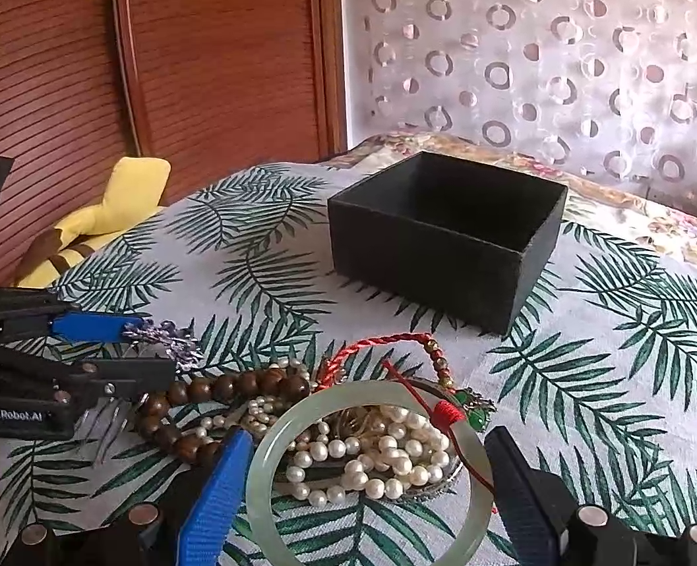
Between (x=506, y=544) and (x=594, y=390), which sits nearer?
(x=506, y=544)

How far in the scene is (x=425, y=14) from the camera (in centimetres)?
178.2

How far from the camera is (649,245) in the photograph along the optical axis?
0.86 m

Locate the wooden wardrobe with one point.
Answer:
(41, 52)

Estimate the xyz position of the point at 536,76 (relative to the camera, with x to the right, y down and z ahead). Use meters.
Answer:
(0.898, -1.049, 1.667)

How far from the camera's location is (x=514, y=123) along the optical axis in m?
1.86

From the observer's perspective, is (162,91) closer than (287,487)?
No

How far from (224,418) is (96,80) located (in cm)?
89.0

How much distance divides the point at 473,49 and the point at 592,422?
2107mm

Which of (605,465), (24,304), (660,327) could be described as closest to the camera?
(605,465)

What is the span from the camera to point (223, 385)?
196 mm

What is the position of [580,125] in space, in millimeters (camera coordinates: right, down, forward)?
(1119, -815, 1663)

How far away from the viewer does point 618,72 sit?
140.9 centimetres

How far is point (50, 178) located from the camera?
68.5 cm

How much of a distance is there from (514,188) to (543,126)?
1.86 m

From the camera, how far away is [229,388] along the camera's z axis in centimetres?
19.6

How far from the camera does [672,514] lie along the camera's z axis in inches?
4.58

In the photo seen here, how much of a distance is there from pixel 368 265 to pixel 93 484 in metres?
0.21
